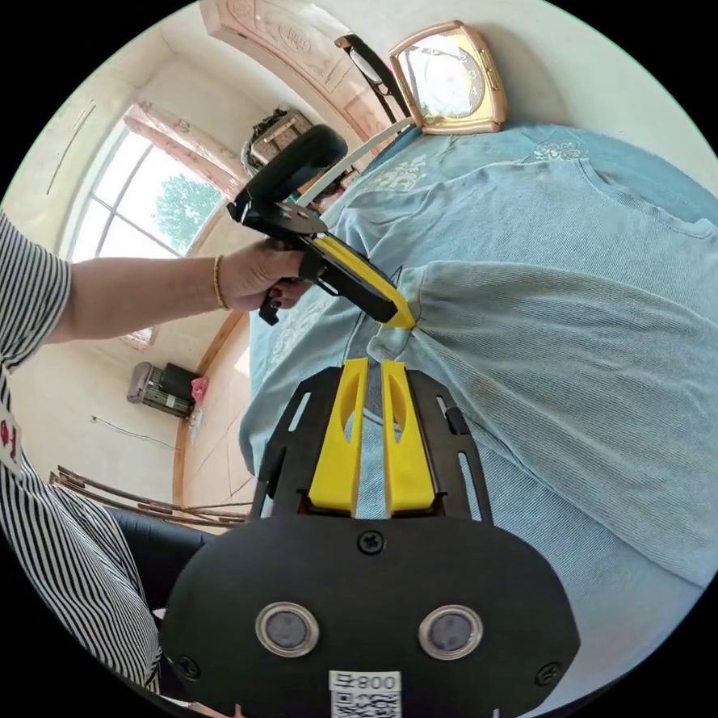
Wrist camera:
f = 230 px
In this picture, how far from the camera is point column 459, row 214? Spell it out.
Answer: thirty-one centimetres
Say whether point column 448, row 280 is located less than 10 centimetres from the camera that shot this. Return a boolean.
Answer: false
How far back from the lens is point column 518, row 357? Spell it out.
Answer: seventeen centimetres
